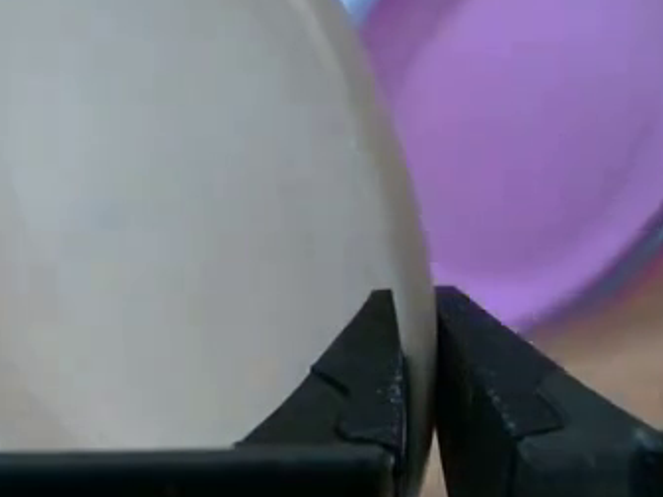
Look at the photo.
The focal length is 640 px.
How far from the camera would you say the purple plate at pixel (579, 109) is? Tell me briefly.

22.9 centimetres or so.

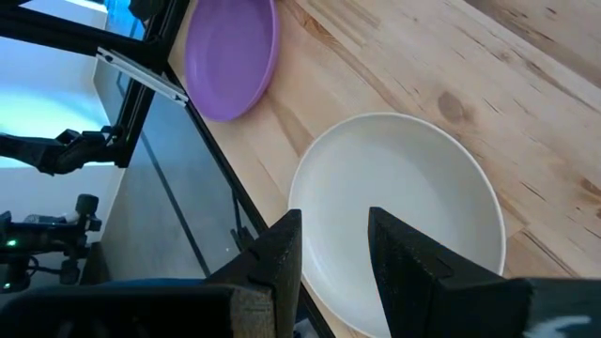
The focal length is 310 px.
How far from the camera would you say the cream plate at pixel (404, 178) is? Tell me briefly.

27.8 centimetres or so.

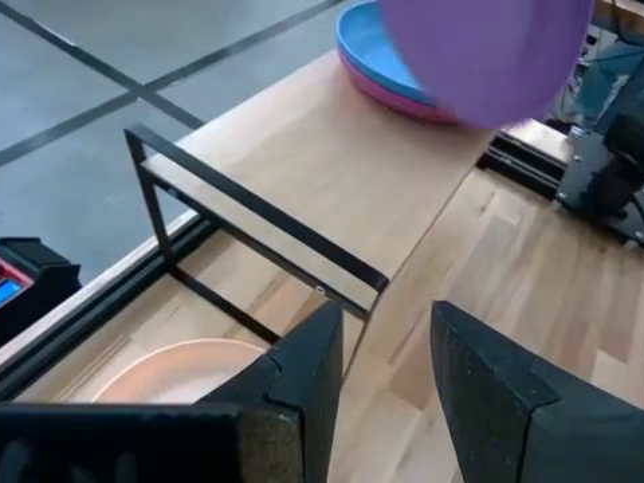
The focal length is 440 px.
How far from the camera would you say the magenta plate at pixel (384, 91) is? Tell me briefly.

38.4 centimetres or so.

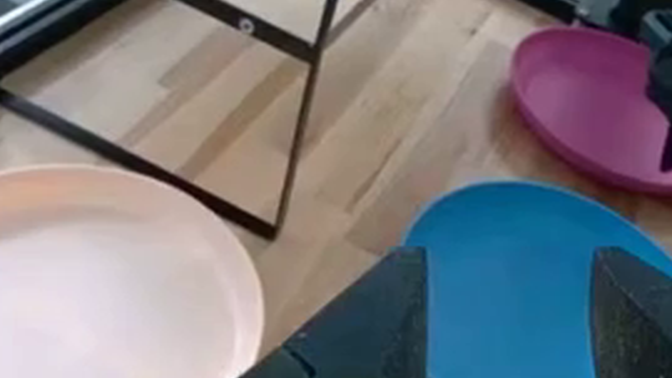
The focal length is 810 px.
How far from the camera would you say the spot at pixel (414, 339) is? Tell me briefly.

8.5 centimetres or so.

